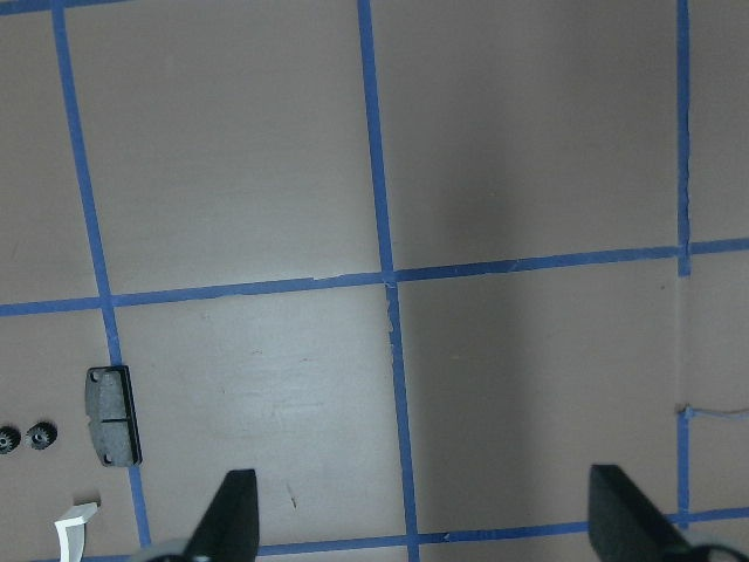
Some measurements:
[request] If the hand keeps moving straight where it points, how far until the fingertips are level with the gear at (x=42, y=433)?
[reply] About 29.4 centimetres.
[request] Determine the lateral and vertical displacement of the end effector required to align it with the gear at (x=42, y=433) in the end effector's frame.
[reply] Left 30.4 centimetres, down 10.7 centimetres.
